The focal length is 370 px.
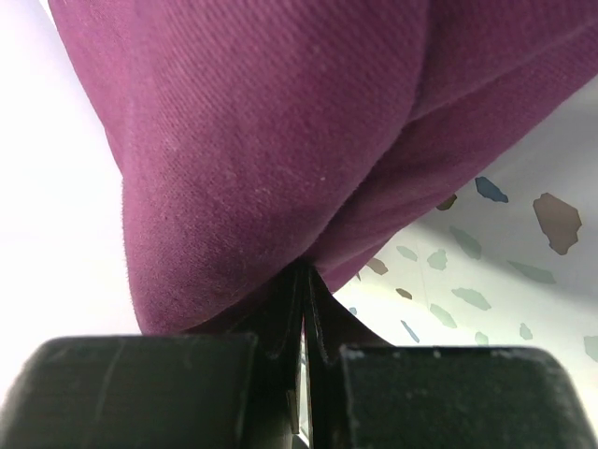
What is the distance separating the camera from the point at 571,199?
10.0 cm

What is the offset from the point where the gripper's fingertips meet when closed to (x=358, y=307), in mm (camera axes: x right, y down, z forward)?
(36, 34, 98)

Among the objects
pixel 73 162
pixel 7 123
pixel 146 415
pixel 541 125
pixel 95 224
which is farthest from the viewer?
pixel 95 224

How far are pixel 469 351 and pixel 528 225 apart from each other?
0.100 metres

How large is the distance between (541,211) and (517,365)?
0.311 ft

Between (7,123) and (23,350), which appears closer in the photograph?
(7,123)

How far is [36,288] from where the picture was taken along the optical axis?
0.612 meters

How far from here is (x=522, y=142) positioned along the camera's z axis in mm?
101

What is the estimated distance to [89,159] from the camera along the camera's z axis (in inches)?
23.86

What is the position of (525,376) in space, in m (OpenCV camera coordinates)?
(0.019, 0.013, 0.031)

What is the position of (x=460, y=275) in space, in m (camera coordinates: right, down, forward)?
(0.064, 0.019, 0.152)

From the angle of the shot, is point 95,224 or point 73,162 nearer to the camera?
point 73,162

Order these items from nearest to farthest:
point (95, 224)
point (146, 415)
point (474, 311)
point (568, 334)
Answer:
point (146, 415), point (568, 334), point (474, 311), point (95, 224)

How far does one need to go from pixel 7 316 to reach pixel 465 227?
0.732 metres

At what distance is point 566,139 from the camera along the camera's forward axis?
93 millimetres

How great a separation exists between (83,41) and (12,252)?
58.6 centimetres

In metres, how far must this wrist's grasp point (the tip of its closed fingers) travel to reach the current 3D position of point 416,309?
0.077

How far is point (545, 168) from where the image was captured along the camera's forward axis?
0.101 meters

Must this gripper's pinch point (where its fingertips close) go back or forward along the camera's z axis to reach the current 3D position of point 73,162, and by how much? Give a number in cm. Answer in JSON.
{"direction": "forward", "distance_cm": 44.5}

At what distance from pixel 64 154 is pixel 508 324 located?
2.173 feet

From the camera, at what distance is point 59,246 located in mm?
616

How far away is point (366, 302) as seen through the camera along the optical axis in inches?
9.18

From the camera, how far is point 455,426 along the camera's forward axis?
0.029 meters

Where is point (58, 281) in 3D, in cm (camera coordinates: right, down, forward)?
(-42.9, 8.8, 62.9)

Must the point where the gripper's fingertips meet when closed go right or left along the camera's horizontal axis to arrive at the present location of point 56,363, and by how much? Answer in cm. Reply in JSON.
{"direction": "left", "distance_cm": 2.1}

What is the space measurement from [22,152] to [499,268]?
2.188 feet

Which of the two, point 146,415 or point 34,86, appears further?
point 34,86
